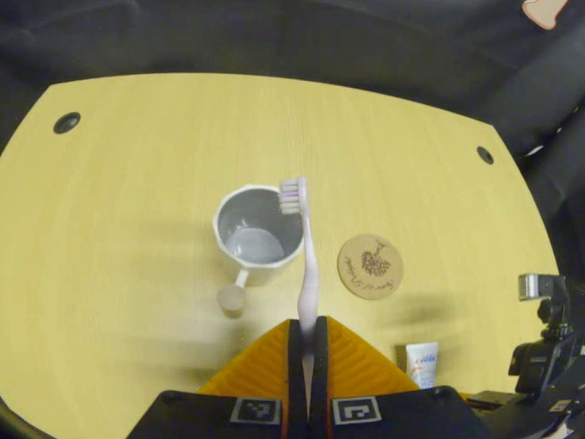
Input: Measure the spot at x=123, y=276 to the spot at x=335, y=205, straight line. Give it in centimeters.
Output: 31 centimeters
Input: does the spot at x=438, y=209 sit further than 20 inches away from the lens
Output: nope
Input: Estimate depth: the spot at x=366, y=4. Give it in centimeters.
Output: 40 centimeters
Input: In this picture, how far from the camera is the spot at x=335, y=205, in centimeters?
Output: 40 centimeters
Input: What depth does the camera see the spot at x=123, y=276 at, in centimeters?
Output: 28 centimeters
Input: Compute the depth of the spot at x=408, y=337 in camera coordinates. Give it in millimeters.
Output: 317 millimeters
